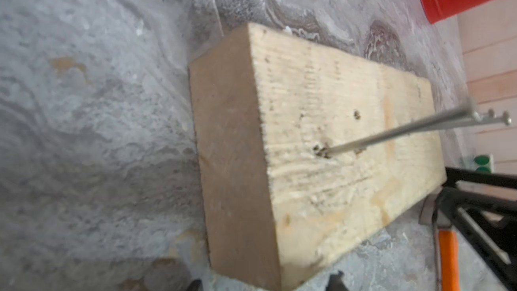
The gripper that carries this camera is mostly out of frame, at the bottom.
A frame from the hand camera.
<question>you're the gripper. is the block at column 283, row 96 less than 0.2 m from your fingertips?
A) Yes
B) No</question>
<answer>A</answer>
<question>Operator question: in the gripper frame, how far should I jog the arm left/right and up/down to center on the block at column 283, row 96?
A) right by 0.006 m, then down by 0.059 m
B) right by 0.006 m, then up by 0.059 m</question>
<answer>B</answer>
